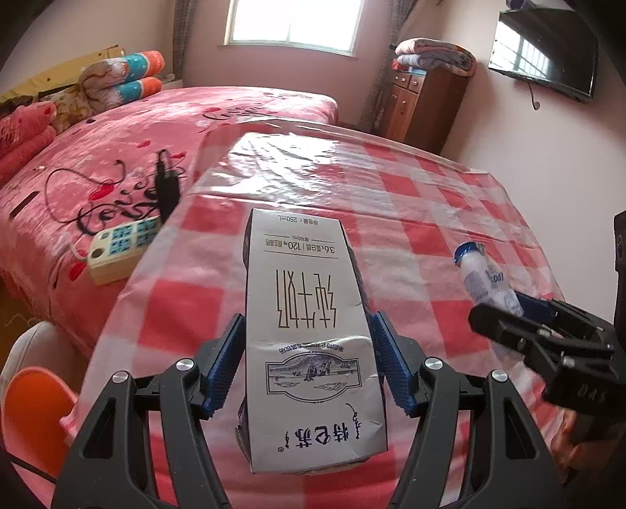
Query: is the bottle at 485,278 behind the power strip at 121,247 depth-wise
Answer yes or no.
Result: No.
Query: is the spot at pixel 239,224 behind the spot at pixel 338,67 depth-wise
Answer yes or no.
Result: No.
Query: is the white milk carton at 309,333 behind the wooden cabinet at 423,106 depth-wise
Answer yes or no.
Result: No.
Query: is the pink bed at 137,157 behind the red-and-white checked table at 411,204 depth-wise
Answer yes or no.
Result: Yes.
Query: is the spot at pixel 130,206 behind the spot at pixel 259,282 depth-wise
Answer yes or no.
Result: Yes.
